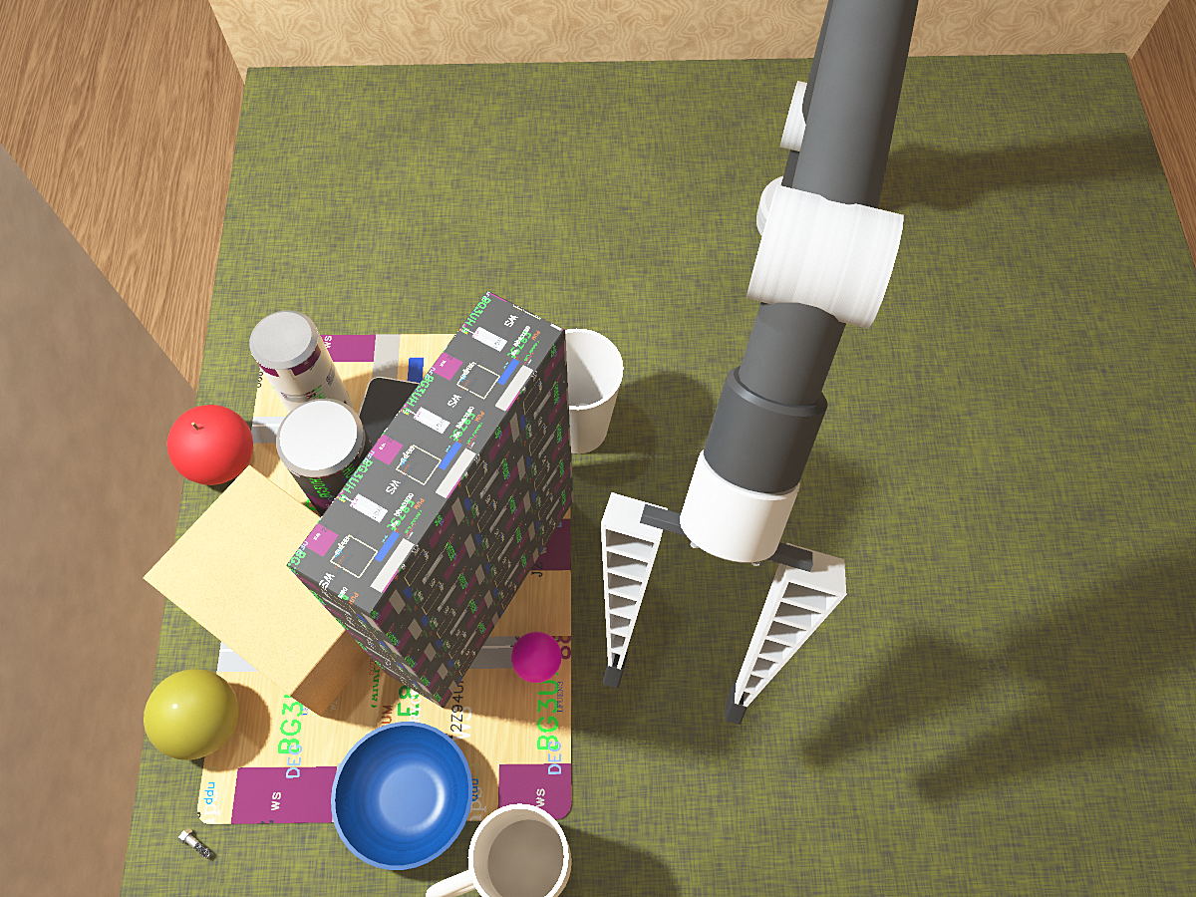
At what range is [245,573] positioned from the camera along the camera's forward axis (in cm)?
74.6

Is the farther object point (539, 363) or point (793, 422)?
point (539, 363)

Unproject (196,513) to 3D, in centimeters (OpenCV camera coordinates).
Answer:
(-34.6, 5.6, 86.1)

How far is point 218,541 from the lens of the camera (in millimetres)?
756

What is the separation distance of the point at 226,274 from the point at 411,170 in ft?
0.69

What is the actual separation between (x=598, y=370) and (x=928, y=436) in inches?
12.00

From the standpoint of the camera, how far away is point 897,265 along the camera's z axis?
970 millimetres

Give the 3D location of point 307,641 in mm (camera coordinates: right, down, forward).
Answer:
(-211, 140, 726)

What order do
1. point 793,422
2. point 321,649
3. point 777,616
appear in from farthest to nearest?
point 321,649 → point 777,616 → point 793,422

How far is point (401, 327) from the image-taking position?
93.8 cm

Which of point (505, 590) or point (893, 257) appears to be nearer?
point (893, 257)

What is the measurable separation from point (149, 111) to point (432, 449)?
2.06 metres

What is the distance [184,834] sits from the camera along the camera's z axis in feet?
2.45

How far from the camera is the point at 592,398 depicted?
34.94 inches

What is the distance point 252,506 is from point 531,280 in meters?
0.35

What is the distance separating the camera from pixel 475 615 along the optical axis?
2.435ft

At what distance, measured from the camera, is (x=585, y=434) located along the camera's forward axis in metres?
0.84
